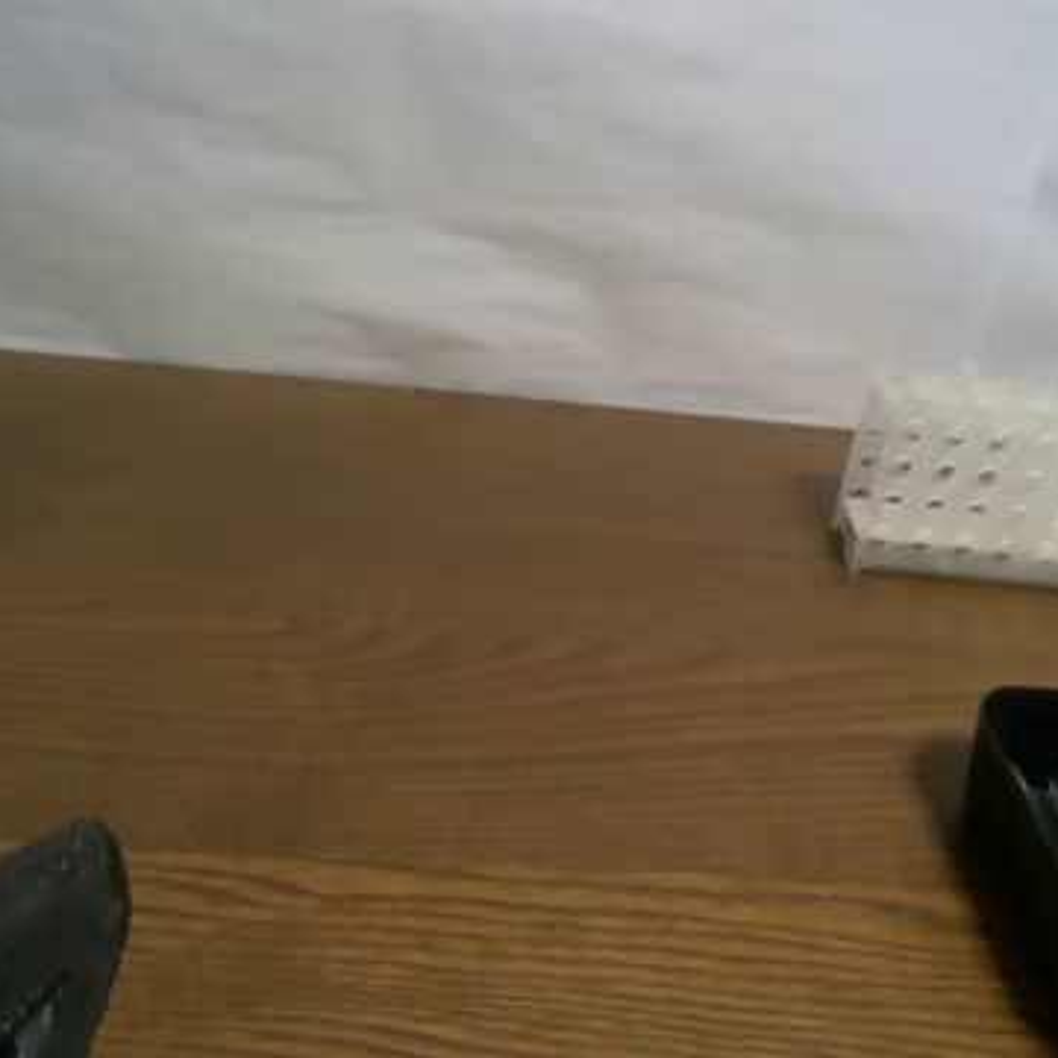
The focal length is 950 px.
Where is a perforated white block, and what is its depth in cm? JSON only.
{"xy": [1018, 483], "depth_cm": 46.6}
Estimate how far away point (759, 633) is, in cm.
43.3
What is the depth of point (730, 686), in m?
0.399
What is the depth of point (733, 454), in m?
0.591
